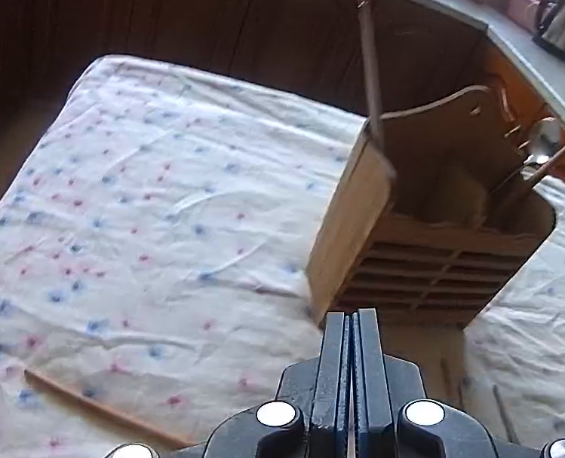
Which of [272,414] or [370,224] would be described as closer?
[272,414]

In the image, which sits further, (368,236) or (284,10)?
(284,10)

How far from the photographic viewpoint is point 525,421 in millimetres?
317

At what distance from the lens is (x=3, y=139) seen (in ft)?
4.382

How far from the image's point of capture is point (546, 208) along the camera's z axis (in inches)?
11.89

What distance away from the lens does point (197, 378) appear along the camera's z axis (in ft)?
0.925

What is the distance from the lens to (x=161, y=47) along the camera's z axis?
1352 mm

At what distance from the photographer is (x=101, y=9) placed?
49.44 inches

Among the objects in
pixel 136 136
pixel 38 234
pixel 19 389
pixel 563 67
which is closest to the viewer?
pixel 19 389

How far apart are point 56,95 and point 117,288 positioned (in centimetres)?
143.6

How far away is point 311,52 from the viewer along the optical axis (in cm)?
135.4

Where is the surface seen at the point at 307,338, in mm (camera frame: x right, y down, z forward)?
(17, 79, 328)

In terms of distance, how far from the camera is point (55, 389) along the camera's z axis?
24.5 centimetres

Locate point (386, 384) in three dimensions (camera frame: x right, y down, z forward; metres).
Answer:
(0.020, 0.031, 0.086)

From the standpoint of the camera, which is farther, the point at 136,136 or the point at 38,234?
the point at 136,136

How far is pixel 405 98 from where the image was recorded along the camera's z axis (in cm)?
144.1

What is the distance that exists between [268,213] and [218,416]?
195 millimetres

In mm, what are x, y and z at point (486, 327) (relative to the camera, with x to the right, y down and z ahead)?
(181, 91, 386)

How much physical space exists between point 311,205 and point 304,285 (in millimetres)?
99

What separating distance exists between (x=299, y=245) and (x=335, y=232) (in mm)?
73

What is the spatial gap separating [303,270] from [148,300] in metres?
0.128

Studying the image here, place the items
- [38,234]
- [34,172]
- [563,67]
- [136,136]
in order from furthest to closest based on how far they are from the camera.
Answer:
[563,67], [136,136], [34,172], [38,234]

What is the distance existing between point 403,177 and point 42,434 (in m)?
0.287
